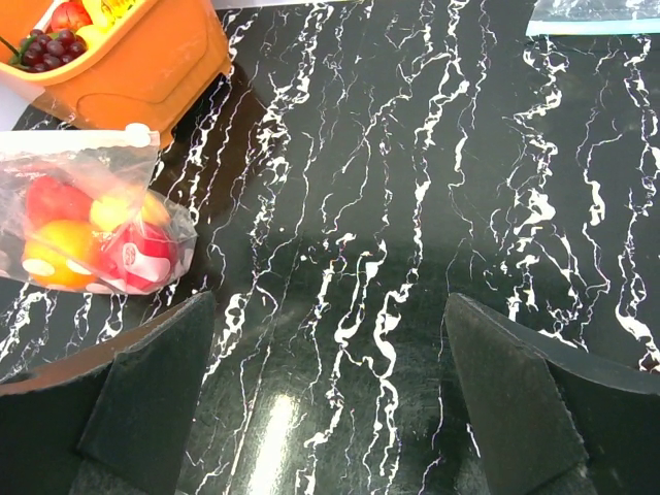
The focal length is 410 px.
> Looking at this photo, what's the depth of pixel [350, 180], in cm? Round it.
About 49 centimetres from the camera.
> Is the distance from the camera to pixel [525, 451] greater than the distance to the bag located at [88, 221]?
No
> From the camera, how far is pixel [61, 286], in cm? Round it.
The depth is 40 centimetres.
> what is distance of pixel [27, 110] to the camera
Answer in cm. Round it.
Looks like 71 centimetres.
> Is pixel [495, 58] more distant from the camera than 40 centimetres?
Yes
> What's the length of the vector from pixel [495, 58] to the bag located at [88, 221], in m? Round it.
Estimated: 0.51 metres.
